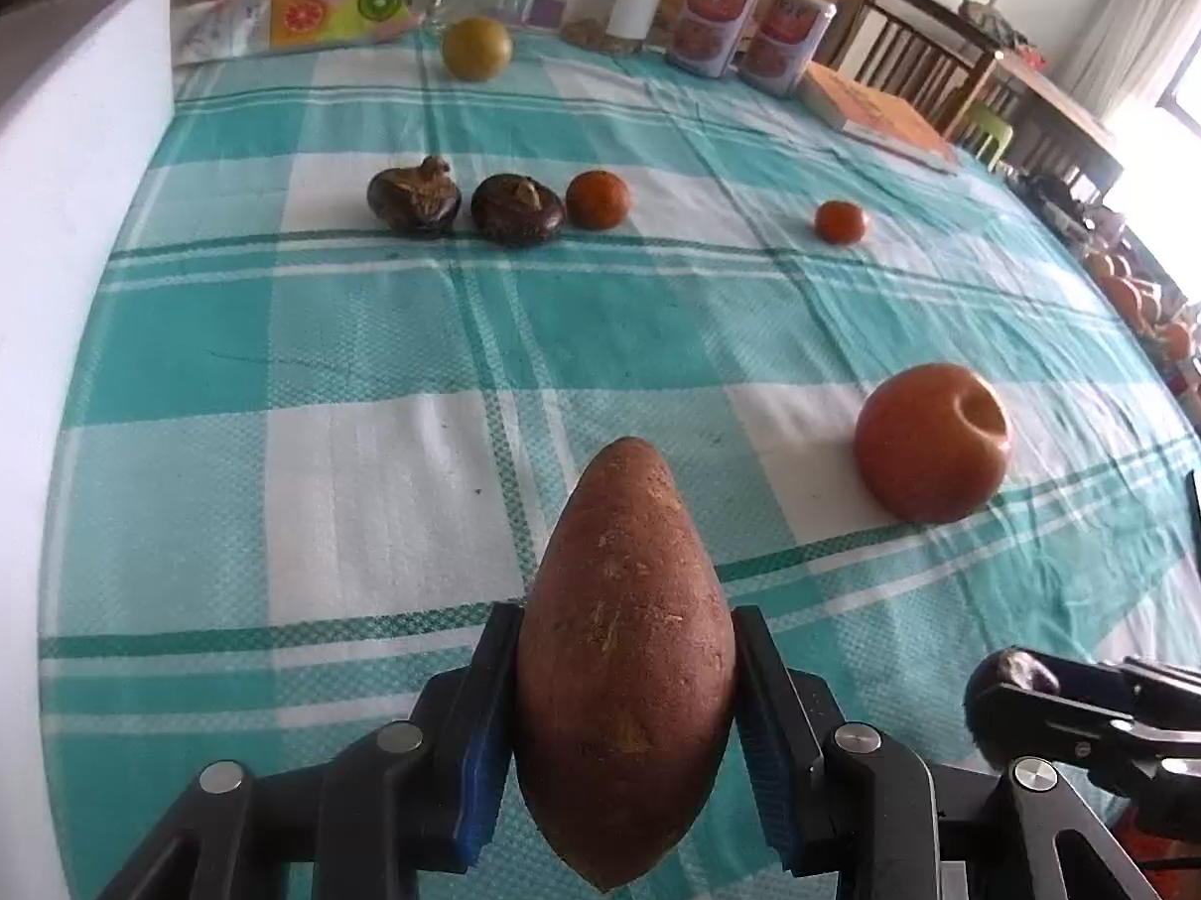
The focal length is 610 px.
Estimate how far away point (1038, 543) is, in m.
0.266
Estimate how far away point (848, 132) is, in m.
0.521
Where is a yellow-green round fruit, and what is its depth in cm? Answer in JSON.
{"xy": [478, 46], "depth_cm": 33.1}
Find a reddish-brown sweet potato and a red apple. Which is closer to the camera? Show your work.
Reddish-brown sweet potato: at (627, 641), depth ≈ 8.9 cm
Red apple: at (936, 427), depth ≈ 21.0 cm
Depths: 8.9 < 21.0
Answer: reddish-brown sweet potato
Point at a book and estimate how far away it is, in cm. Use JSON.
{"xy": [854, 108], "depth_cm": 53.2}
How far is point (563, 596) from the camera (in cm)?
9.5
